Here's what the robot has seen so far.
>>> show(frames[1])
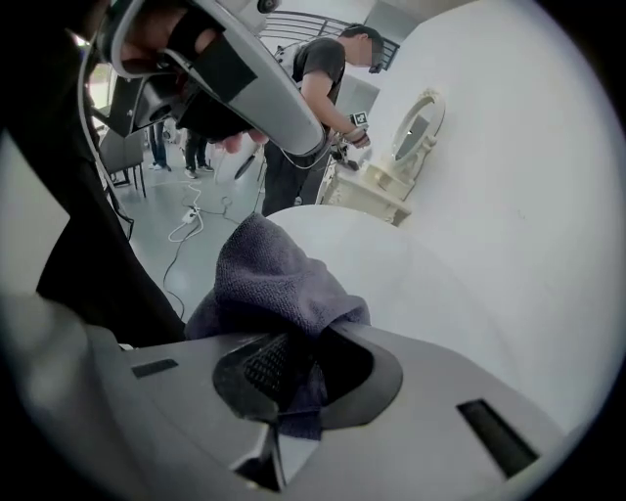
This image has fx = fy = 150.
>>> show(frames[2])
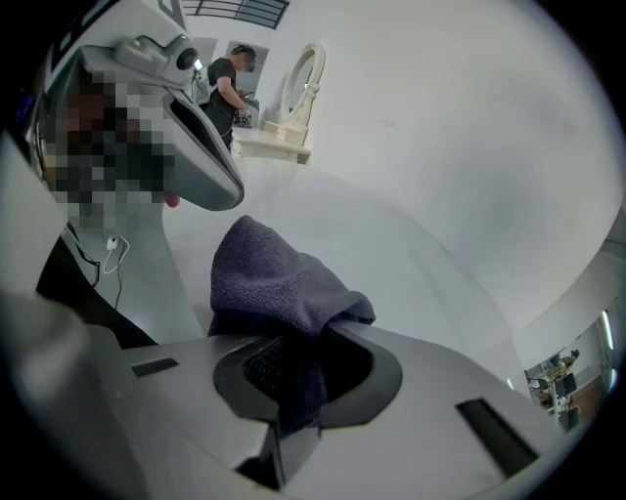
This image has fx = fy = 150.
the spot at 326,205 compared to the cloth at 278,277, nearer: the cloth at 278,277
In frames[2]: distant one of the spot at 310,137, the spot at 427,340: the spot at 310,137
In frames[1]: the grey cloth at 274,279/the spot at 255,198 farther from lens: the spot at 255,198
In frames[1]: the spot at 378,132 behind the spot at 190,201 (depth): 21.3 cm
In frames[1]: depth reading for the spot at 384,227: 35.2 cm
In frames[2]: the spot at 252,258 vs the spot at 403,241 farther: the spot at 403,241
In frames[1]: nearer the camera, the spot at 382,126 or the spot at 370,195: the spot at 370,195
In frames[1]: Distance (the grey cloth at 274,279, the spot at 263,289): 1.1 cm
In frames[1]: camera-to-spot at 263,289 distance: 8.5 cm
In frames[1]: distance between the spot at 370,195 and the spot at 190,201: 167.8 cm
